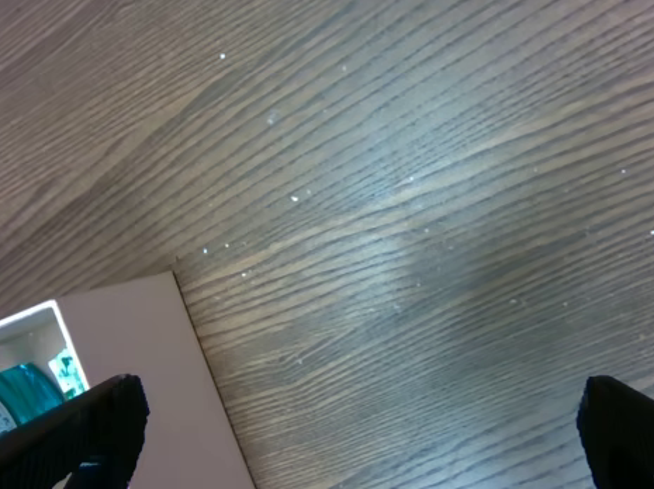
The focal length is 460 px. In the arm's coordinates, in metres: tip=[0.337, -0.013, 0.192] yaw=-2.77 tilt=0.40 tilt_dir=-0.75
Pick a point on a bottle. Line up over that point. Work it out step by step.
Bottle: at (17, 395)
Where the gripper would land: (416, 268)
Error right in the image ≈ -0.285 m
Error up in the image ≈ -0.099 m
Image right, in the arm's axes = (cos(yaw), sin(yaw)) = (cos(-2.77), sin(-2.77)) = (-0.932, -0.363)
Image up, in the arm's axes = (-sin(yaw), cos(yaw)) = (0.363, -0.932)
Move = error right * image right + error up * image up = -0.285 * (-0.932, -0.363) + (-0.099) * (0.363, -0.932) = (0.230, 0.196) m
Target = tip + move = (0.337, -0.013) + (0.230, 0.196) = (0.567, 0.183) m
Distance to move = sqrt(0.230^2 + 0.196^2) = 0.302 m
Lined up before the move (within 0.02 m)? 0.302 >= 0.02, so no
